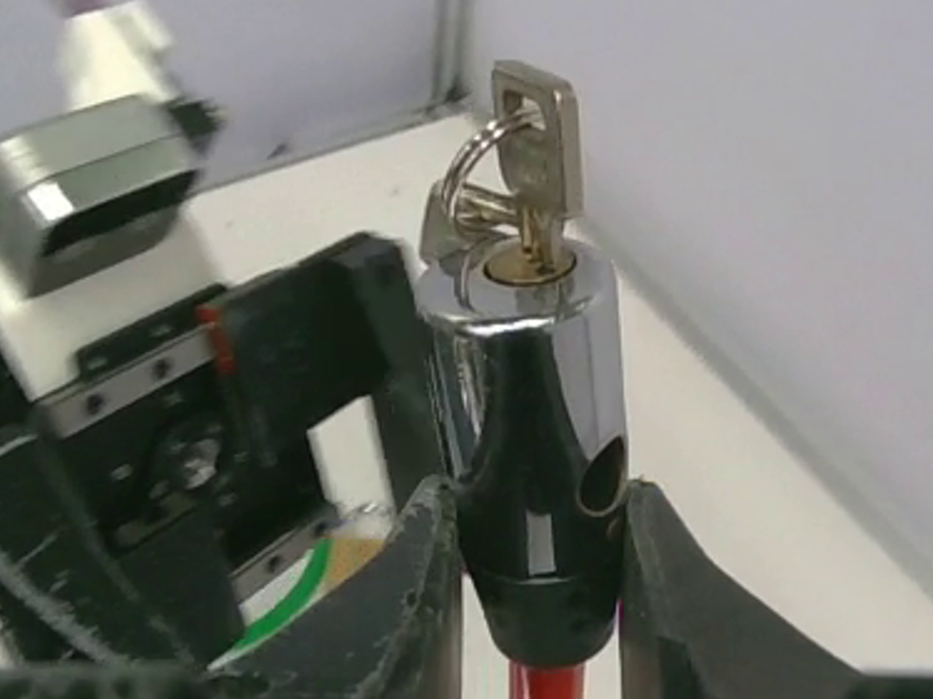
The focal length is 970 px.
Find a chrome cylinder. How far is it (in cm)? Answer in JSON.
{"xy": [530, 393], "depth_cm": 11.8}
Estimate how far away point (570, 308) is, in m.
0.12
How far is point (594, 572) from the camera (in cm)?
13.5
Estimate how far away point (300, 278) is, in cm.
27.5
